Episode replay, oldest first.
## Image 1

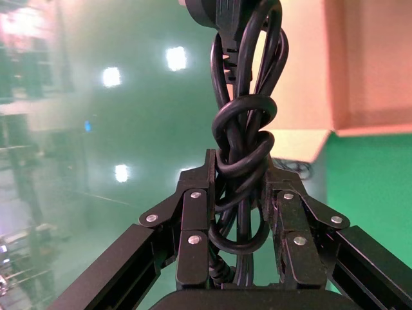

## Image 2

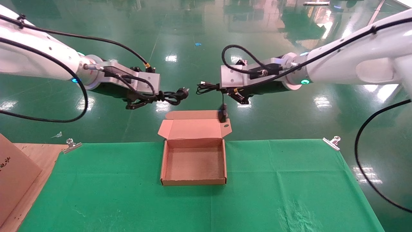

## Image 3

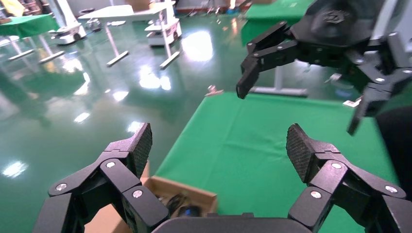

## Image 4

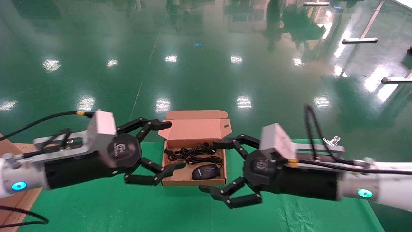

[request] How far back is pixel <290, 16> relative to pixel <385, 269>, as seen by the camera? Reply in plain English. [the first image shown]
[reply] It's 12.2 inches farther away.
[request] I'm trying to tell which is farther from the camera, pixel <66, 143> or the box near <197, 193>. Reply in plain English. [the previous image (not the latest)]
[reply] Probably pixel <66, 143>.
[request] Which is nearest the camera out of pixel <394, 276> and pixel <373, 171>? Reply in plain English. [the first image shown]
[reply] Should be pixel <394, 276>.
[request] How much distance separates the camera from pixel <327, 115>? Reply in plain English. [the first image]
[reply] It's about 14.4 inches away.
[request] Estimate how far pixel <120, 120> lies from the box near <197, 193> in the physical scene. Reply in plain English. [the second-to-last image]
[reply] They're about 65.0 inches apart.
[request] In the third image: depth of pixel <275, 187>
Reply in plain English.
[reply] 19.8 inches.
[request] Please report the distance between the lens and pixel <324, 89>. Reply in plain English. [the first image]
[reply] Roughly 14.4 inches from the viewpoint.
